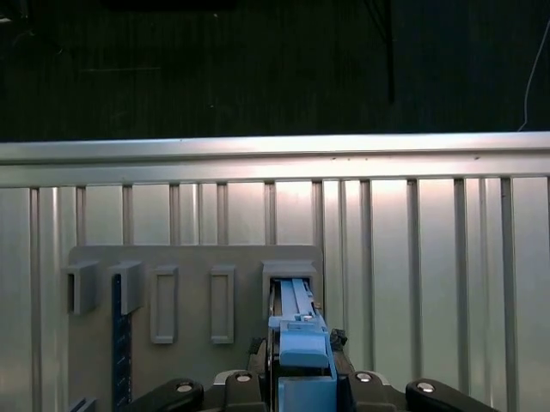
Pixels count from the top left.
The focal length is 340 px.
What's the depth to pixel (163,381), in centimetres? Roughly is fine. Say it as you would aloud. Answer: twenty-seven centimetres
What's the distance to pixel (58,390) from the camera position, in centimetres? Roughly is fine. Say it as you would aloud. Answer: twenty-eight centimetres
Quick one: pixel (295,229) or pixel (161,118), which is farther out from the camera? Answer: pixel (161,118)
How far is pixel (546,264) to pixel (166,363), in centimetres? Roughly is fine. Say it as you would aloud. Answer: thirty-two centimetres
Under 20 centimetres from the camera, pixel (166,363)? Answer: no
Calculate the distance from pixel (161,118) to pixel (295,229). Answer in centimetres. Roughly is fine. Say it as you would aloud. Answer: ninety-four centimetres
